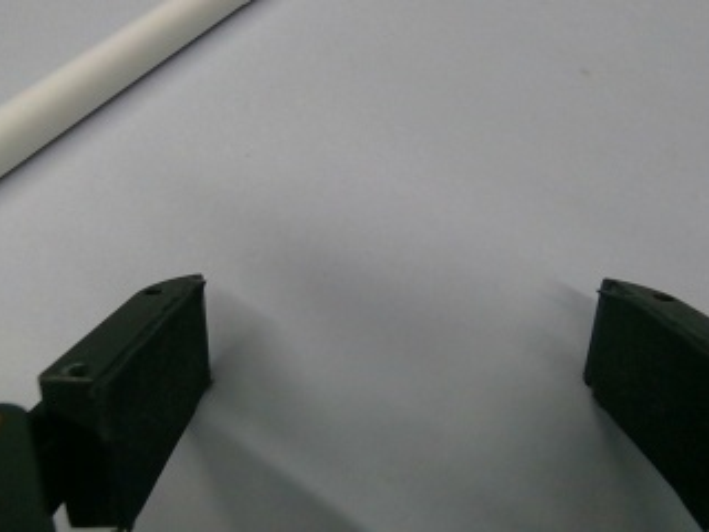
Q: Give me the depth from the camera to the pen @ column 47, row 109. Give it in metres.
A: 0.127 m
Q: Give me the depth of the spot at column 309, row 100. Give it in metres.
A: 0.139 m
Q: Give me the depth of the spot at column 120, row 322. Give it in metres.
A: 0.070 m
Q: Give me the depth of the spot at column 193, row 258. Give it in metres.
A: 0.116 m
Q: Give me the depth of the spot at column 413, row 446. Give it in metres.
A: 0.097 m
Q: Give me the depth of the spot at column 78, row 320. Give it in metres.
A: 0.108 m
